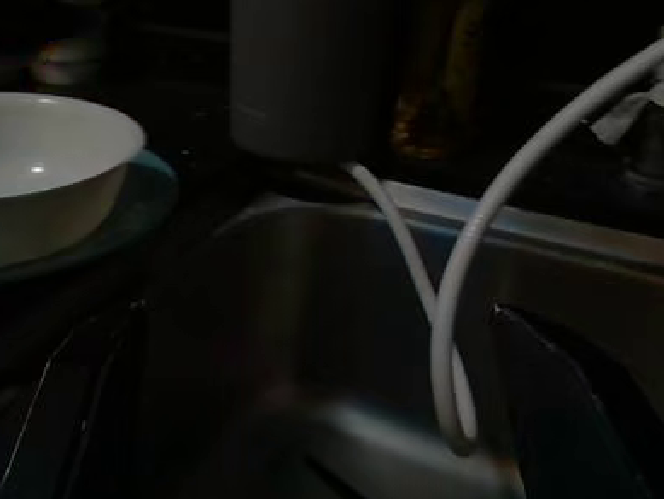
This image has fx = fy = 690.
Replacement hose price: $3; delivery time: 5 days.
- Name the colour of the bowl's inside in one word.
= White
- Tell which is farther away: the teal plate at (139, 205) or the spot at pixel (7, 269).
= teal plate at (139, 205)
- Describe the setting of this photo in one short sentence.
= It is a dimly lit metal sink with a dark countertop around it.
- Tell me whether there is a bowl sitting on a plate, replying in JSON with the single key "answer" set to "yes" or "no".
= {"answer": "yes"}
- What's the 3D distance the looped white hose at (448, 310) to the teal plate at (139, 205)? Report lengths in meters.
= 0.178
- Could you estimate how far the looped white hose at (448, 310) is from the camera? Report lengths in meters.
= 0.343
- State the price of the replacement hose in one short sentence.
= The replacement hose costs $3.
